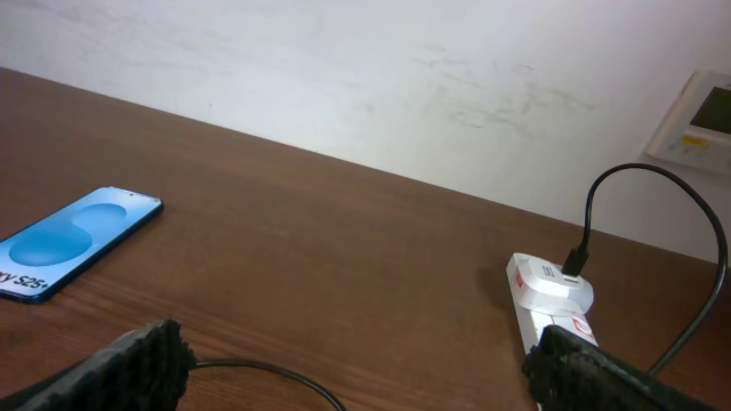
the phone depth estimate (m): 0.309
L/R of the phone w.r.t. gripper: left
